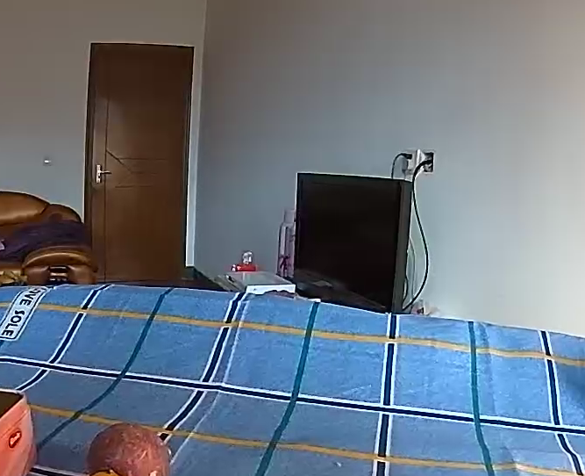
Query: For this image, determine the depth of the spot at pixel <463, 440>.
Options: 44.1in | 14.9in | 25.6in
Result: 14.9in
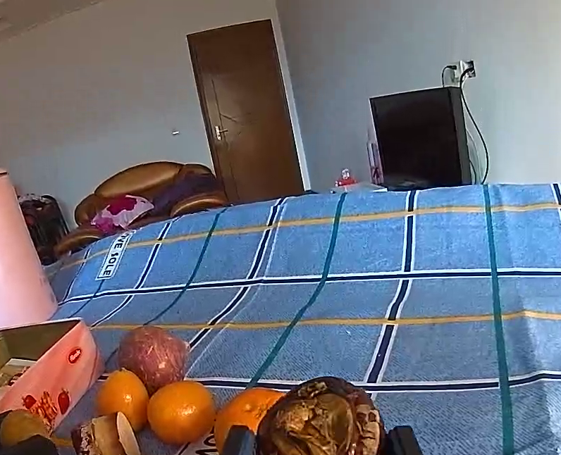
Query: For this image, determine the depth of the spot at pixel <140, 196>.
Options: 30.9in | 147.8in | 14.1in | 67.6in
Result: 147.8in
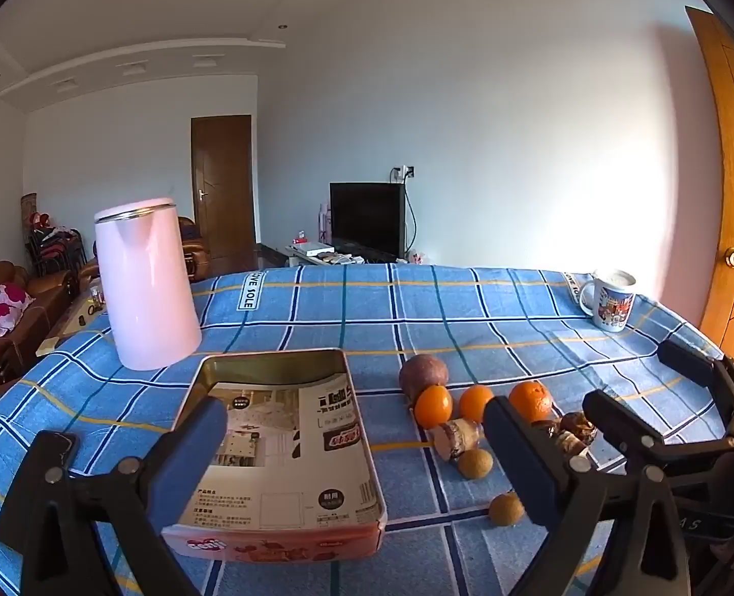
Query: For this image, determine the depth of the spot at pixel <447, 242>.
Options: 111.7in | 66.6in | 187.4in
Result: 66.6in
